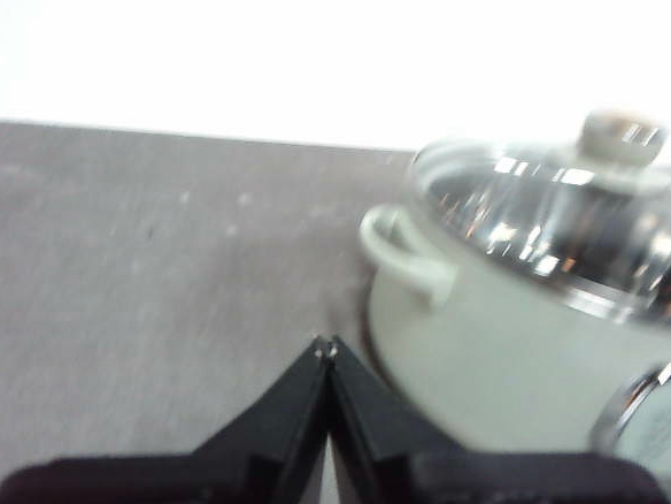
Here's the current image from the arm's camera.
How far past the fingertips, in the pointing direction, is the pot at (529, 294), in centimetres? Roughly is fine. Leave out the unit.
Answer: 11
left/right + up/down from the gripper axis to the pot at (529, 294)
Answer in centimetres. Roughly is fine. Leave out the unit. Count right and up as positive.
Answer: 10, -4
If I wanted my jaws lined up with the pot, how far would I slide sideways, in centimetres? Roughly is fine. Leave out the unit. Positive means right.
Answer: 10
